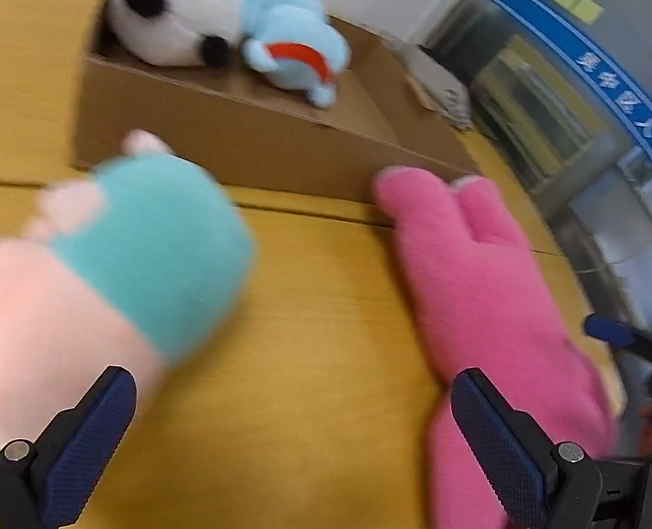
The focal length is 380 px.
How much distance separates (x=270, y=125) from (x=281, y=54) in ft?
0.529

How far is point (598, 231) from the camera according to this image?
30.42 inches

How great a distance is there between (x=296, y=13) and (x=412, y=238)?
29.6cm

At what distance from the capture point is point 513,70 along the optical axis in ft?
3.039

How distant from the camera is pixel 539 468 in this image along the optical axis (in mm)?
70

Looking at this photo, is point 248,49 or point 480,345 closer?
point 480,345

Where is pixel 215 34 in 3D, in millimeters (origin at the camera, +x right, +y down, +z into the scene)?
(-104, -225, 311)

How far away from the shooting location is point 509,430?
0.279 feet

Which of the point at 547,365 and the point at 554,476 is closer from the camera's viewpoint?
the point at 554,476

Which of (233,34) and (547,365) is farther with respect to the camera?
(233,34)

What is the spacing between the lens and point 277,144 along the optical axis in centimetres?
29.5

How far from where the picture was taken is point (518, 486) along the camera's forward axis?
0.075 metres

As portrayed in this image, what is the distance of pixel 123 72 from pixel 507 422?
0.259 m

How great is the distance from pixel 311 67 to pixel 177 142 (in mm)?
220

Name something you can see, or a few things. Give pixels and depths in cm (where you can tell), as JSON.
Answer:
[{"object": "big pink plush", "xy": [479, 308], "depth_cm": 29.2}, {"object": "teal-and-pink plush", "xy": [102, 278]}, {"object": "light blue plush", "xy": [294, 37], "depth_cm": 37.8}, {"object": "white-and-black panda plush", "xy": [170, 3]}, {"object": "cardboard box", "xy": [238, 123], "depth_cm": 26.2}]

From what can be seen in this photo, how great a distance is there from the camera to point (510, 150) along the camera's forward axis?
3.176 feet

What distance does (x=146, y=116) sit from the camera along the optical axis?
0.226 metres

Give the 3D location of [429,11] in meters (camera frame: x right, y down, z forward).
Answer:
(0.349, -0.798, 0.983)
